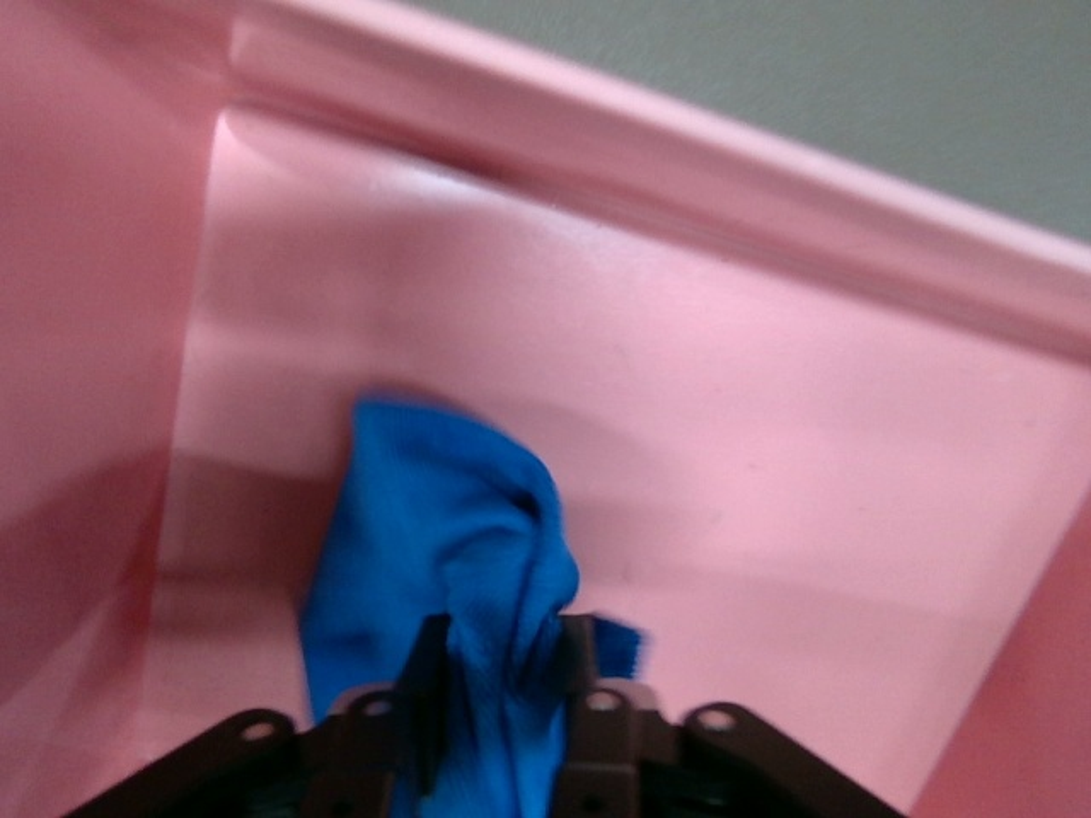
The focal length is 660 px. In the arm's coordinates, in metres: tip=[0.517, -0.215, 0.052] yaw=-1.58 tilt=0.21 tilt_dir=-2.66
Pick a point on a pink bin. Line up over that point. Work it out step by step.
Pink bin: at (793, 374)
Where the gripper would land: (506, 651)
Offset right in the image ~ 0.088 m
Offset up in the image ~ 0.058 m
Image right, in the arm's axes = (cos(yaw), sin(yaw)) = (cos(-1.58), sin(-1.58)) = (-0.009, -1.000)
Image up, in the arm's axes = (-sin(yaw), cos(yaw)) = (1.000, -0.009)
Move = offset right * image right + offset up * image up = 0.088 * (-0.009, -1.000) + 0.058 * (1.000, -0.009) = (0.057, -0.089) m
New position = tip + move = (0.517, -0.215) + (0.057, -0.089) = (0.574, -0.304) m
Length of the move = sqrt(0.057**2 + (-0.089)**2) = 0.106 m
Lined up before the move (within 0.02 m)? 0.106 >= 0.02, so no
